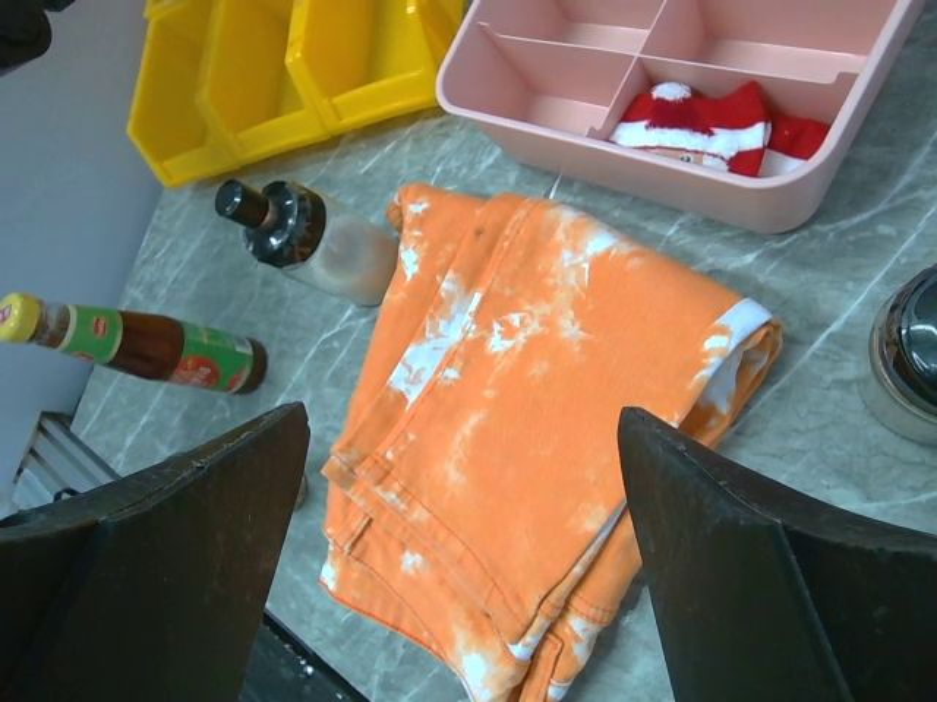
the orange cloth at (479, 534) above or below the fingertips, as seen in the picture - below
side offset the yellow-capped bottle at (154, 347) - left 24.2 cm
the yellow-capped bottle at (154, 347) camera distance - 43.3 cm
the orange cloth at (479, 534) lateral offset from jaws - right 0.5 cm
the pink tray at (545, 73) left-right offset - right 4.8 cm
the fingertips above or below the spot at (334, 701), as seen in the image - above
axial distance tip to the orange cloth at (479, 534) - 5.3 cm
